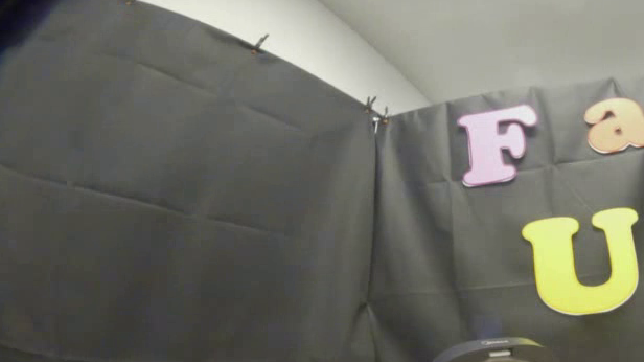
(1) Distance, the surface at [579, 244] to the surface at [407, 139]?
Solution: Roughly 86.3 centimeters
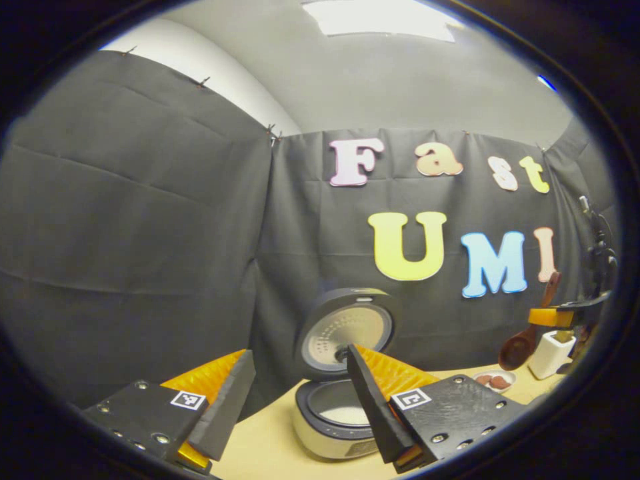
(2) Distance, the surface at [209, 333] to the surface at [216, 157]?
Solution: Roughly 90.5 centimeters
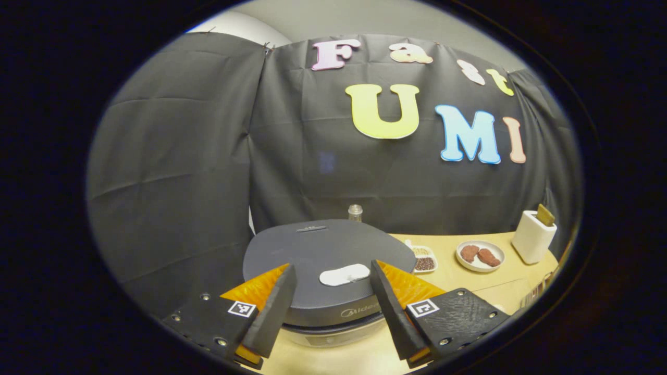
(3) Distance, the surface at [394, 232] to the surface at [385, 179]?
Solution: Roughly 30.3 centimeters
